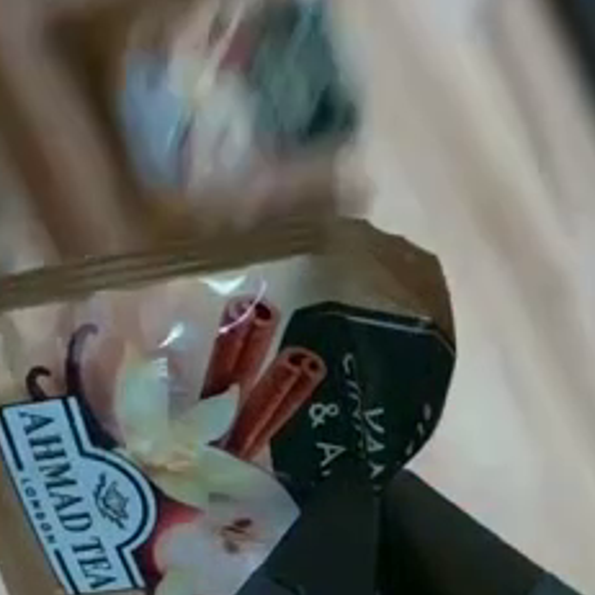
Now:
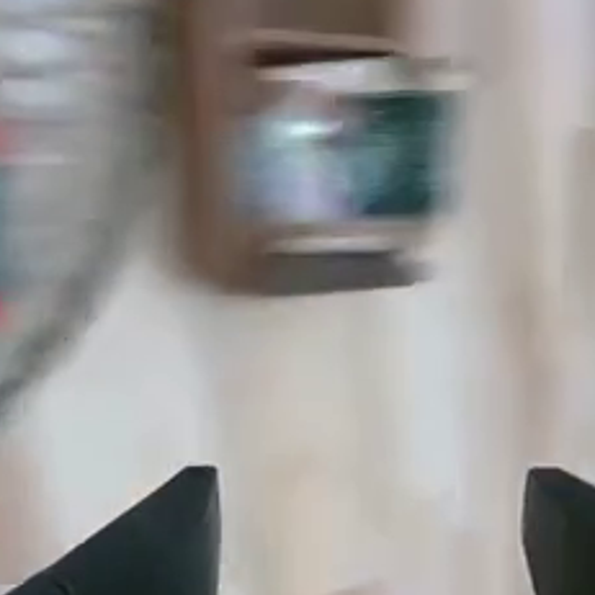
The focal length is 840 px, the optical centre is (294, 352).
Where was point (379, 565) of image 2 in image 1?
hidden
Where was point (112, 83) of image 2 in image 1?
out of view
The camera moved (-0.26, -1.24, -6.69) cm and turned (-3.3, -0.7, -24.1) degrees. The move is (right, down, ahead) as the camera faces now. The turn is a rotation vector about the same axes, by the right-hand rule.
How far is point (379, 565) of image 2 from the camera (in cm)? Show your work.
Match in image 1: hidden, so can't triangulate
Depth by eye: about 39.7 cm
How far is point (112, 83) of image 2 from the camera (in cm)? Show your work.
Match in image 1: out of view, so can't triangulate
Depth by eye: about 28.8 cm
